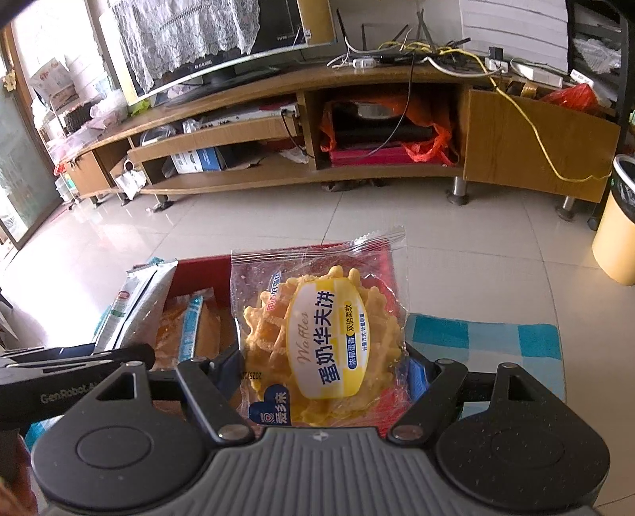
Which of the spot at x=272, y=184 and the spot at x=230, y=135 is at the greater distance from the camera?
the spot at x=272, y=184
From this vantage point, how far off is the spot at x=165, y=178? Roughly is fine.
101cm
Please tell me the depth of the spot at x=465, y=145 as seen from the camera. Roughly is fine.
61cm
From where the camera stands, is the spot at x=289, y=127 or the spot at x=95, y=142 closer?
the spot at x=289, y=127
